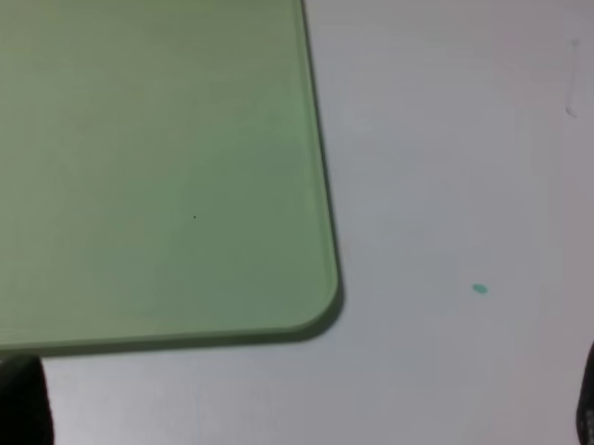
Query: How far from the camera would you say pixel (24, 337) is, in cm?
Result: 36.6 cm
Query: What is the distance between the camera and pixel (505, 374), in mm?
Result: 376 mm
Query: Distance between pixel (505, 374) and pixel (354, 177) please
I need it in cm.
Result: 15.8 cm
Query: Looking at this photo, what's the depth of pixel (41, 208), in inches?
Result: 16.3 in
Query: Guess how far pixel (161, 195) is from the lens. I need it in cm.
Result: 42.7 cm
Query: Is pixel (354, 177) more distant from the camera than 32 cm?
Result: yes
